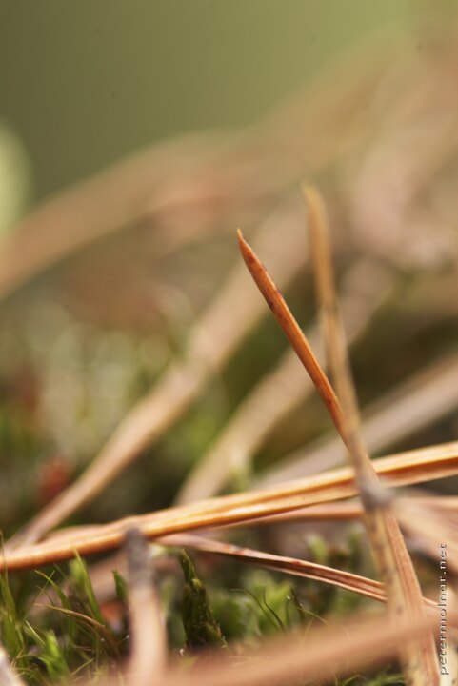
> What's the depth to the upright pine needle near (352, 438), in m? Format: JSON
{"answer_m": 0.067}
